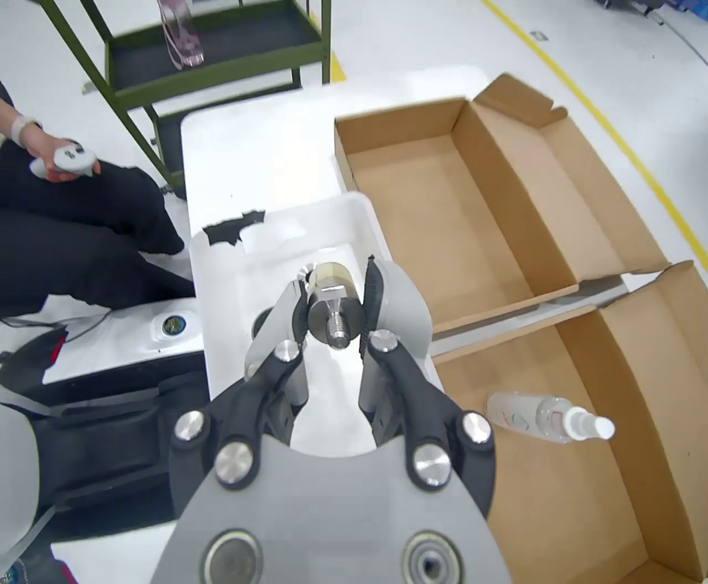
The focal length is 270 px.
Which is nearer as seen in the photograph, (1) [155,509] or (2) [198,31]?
(1) [155,509]

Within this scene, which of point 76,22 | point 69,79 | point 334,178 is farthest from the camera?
point 76,22

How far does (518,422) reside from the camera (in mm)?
247

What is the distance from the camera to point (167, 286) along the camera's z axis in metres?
0.609

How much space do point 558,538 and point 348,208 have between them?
445mm

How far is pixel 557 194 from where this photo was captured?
372 mm

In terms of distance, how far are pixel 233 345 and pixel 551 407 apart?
13.46 inches

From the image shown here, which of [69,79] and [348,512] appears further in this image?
[69,79]

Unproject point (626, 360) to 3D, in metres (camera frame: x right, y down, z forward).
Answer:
(0.307, 0.088, 0.259)

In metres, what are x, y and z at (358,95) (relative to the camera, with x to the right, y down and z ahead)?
(0.028, -0.342, 0.483)

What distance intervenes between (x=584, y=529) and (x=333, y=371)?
1.128 ft

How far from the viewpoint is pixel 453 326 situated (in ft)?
0.908

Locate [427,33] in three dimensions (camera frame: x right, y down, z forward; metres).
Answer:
(0.528, -1.534, 1.555)

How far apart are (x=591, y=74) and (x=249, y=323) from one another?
242.7cm

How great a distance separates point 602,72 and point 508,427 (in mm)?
2437

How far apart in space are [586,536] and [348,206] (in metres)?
0.469

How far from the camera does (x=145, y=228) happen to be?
2.008 ft

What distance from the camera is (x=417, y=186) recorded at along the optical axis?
0.411 metres

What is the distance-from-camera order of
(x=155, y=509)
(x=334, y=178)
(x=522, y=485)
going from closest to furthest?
(x=522, y=485), (x=334, y=178), (x=155, y=509)

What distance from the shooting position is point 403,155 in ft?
1.415

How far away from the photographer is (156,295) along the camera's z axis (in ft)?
1.974

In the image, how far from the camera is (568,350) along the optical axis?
0.325 m

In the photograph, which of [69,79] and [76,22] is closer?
[69,79]
